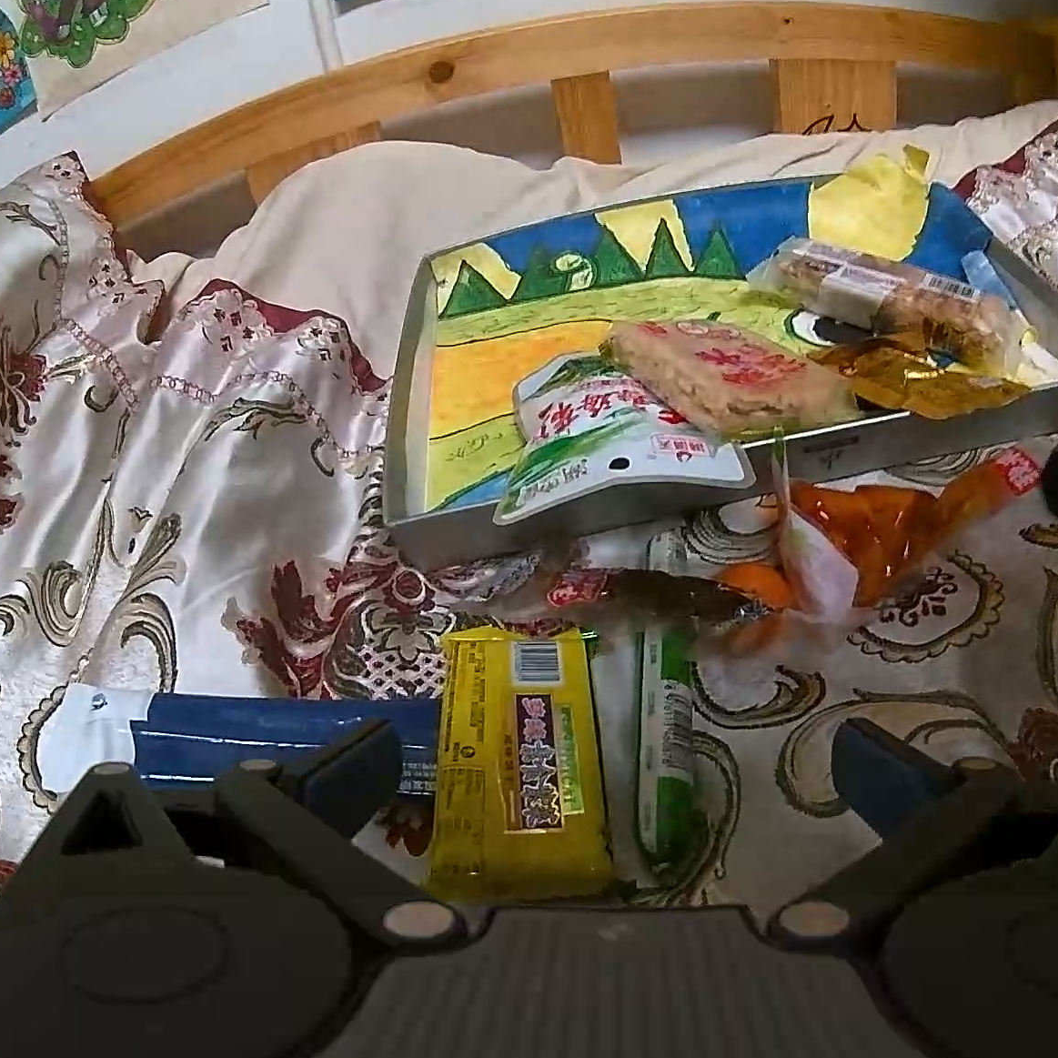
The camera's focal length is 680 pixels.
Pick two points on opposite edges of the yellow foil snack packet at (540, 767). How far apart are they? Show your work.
Real size: about 5.0 cm
Endpoints: (438, 762), (600, 770)
Size in pixels = sqrt((600 - 438)^2 + (770 - 762)^2) = 162 px
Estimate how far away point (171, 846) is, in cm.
6.3
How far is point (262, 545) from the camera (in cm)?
26.3
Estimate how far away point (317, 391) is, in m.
0.341
